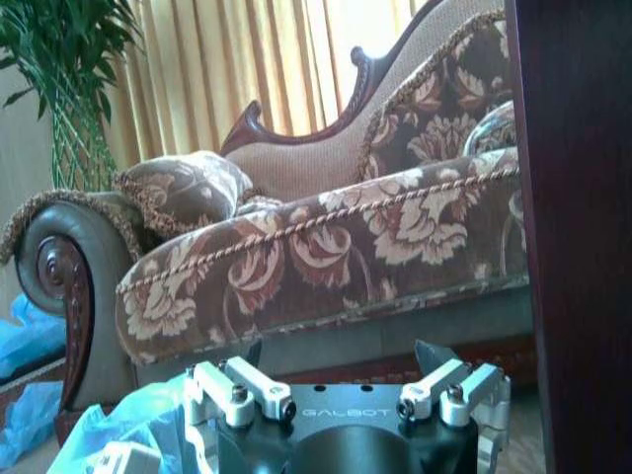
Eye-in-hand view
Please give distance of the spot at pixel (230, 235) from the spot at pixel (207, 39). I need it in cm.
My estimate is 197.4 cm.
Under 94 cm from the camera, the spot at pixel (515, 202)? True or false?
true
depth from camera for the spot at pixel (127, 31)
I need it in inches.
82.2 in from the camera.
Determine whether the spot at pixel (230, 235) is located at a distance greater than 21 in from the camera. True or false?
true
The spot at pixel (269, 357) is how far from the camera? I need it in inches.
About 32.1 in.
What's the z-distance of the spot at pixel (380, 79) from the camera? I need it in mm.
I'd say 1632 mm.
